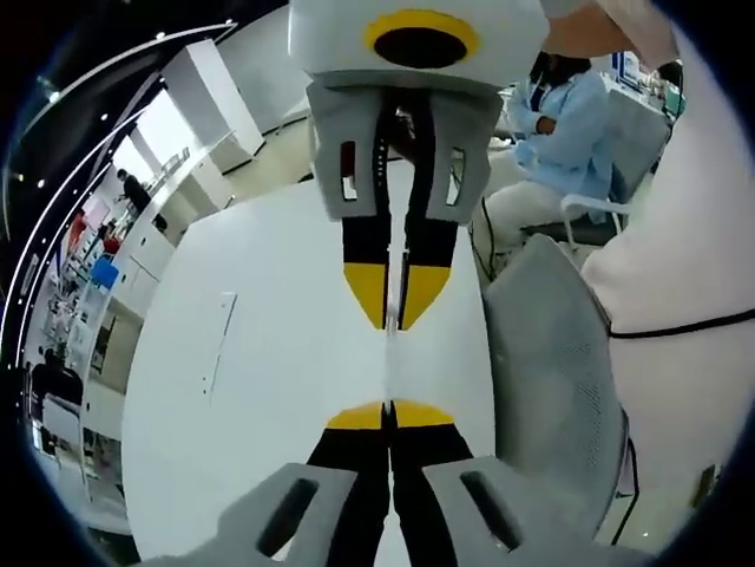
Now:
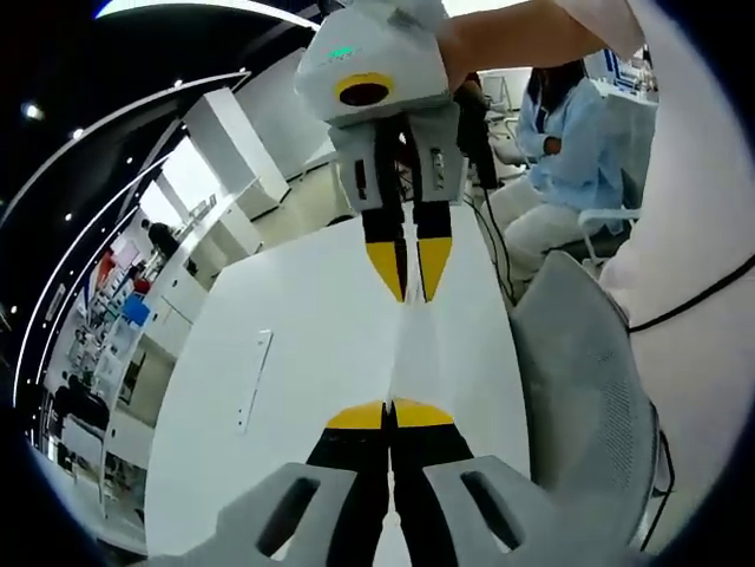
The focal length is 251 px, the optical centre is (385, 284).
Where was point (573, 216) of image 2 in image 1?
[557, 199]
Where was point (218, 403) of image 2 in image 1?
[184, 370]
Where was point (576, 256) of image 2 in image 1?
[557, 240]
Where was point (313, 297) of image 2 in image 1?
[280, 257]
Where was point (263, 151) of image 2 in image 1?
[241, 104]
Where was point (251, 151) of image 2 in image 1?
[229, 104]
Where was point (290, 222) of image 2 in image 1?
[263, 176]
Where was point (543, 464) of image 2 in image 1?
[508, 448]
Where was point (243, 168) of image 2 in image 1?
[219, 121]
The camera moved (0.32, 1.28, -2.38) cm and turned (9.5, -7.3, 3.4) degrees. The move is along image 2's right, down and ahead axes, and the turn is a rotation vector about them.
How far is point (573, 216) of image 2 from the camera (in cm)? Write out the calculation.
Match in image 1: (557, 199)
Lens distortion: too large to triangulate
Depth ≈ 63.5 cm
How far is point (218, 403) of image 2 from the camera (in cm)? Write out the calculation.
Match in image 1: (184, 370)
Lens distortion: too large to triangulate
Depth ≈ 52.0 cm
